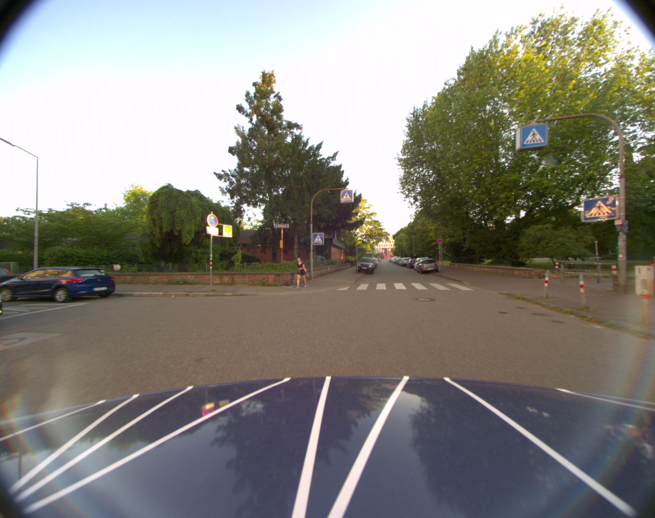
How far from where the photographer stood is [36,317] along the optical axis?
7.28 m

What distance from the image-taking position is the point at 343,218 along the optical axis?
25.0 meters

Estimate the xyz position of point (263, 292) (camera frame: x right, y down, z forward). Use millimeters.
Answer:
(-3207, 1518, 11236)

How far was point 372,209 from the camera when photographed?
150 feet

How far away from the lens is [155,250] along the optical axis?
1392 cm

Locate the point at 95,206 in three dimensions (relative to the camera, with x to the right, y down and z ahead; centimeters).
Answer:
(-1707, -405, 1685)

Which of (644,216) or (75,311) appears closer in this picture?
(75,311)

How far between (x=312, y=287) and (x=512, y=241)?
1549 cm

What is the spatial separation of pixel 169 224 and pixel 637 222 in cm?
2932

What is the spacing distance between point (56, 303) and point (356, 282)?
15.2 metres

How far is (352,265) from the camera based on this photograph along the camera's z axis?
43.1m

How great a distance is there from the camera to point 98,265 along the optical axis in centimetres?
1756

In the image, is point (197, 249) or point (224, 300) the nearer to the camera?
point (224, 300)

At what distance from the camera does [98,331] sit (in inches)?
222

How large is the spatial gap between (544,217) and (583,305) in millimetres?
14671

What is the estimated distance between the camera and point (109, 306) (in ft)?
29.3

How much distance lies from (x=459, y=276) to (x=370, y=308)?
45.0 feet

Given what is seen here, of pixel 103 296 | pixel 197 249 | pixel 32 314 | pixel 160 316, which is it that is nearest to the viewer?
pixel 160 316

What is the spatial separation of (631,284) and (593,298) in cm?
121

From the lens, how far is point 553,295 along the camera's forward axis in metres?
8.74

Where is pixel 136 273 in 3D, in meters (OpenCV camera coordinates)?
(-12.18, 0.74, 14.58)

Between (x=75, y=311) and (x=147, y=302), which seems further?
(x=147, y=302)

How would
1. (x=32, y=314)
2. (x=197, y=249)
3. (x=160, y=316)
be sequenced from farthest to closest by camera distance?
(x=197, y=249), (x=32, y=314), (x=160, y=316)
